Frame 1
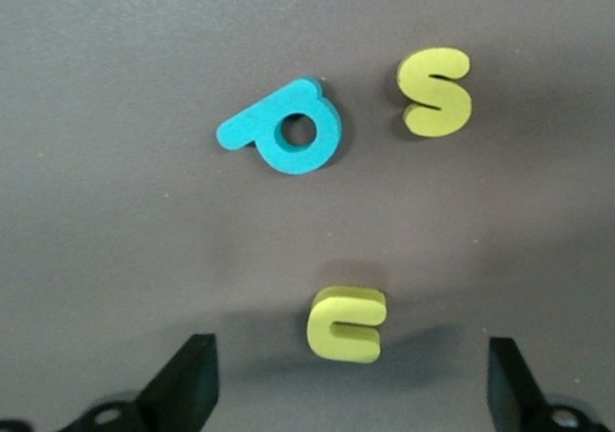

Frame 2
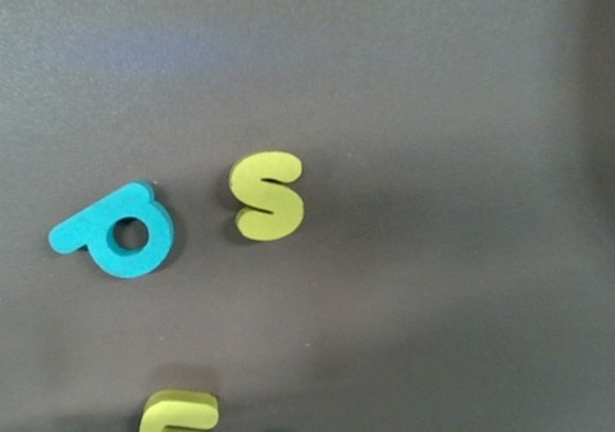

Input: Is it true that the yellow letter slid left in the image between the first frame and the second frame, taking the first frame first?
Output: yes
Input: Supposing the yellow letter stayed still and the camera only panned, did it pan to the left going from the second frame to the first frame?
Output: yes
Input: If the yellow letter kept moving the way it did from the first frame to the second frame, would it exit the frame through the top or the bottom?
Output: the bottom
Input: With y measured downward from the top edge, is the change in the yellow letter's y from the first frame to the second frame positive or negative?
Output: positive
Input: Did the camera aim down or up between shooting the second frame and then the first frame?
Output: down
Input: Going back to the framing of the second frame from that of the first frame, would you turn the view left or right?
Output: right
